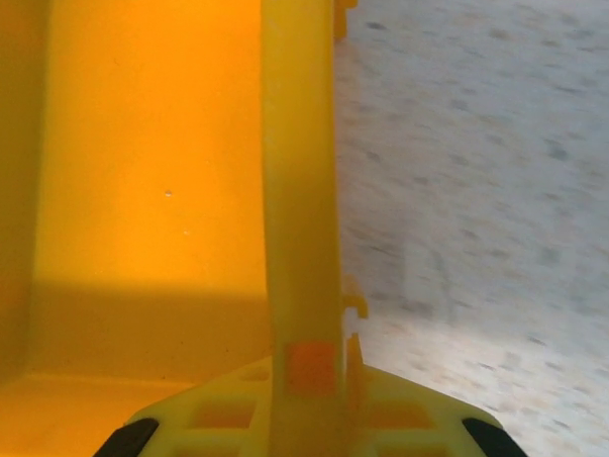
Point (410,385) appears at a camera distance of 7cm.
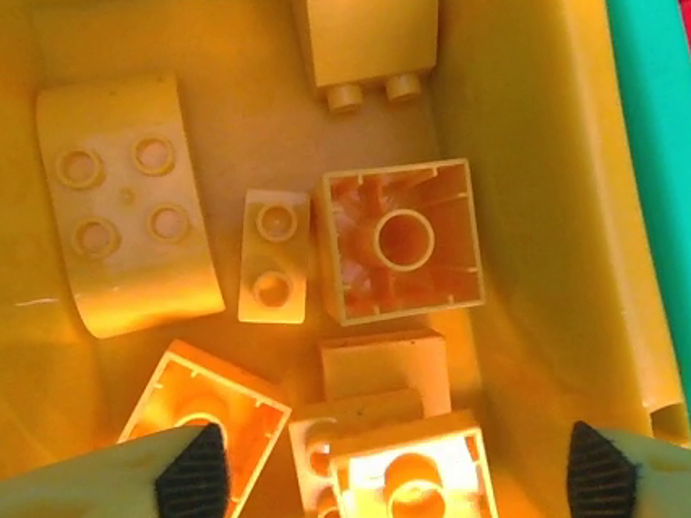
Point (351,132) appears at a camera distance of 17cm.
